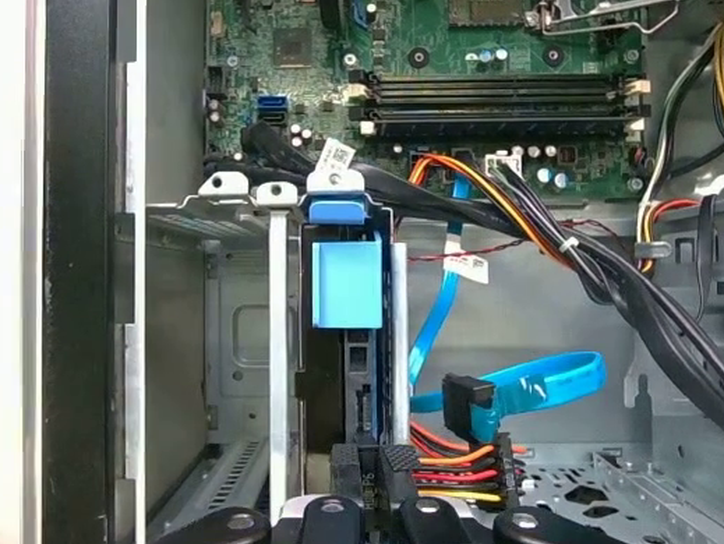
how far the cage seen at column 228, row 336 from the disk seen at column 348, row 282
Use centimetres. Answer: 17.4 cm
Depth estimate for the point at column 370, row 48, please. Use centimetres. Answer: 30.9 cm
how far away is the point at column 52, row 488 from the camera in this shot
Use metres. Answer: 0.148 m
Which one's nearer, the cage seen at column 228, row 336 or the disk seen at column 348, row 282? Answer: the disk
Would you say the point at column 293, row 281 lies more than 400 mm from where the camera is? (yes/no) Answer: no
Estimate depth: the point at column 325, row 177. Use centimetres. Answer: 16.7 cm
